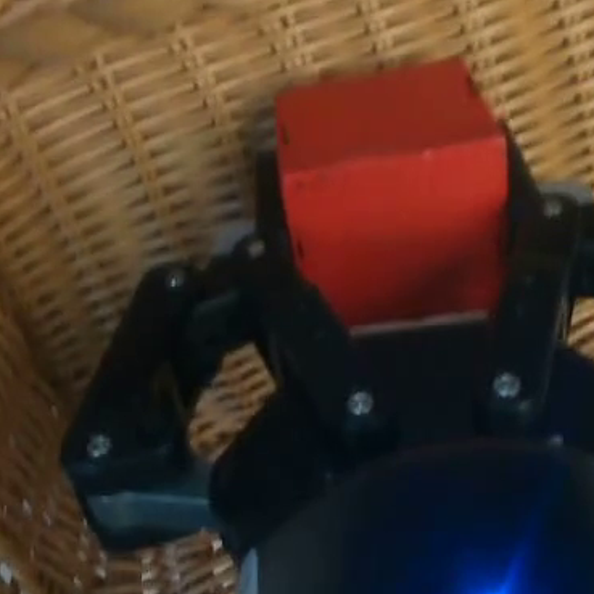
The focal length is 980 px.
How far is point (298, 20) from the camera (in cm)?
25.7
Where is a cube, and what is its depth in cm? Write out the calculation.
Location: (391, 192)
Edge pixels: (285, 215), (509, 181)
Size in the image = √((509 − 285)² + (215 − 181)²) = 227 px
True size ≈ 4.5 cm
Distance = focal length × true size ÷ size in the image = 980 × 4.5 ÷ 227 = 19.4 cm
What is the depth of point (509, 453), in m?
0.12
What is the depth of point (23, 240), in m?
0.27
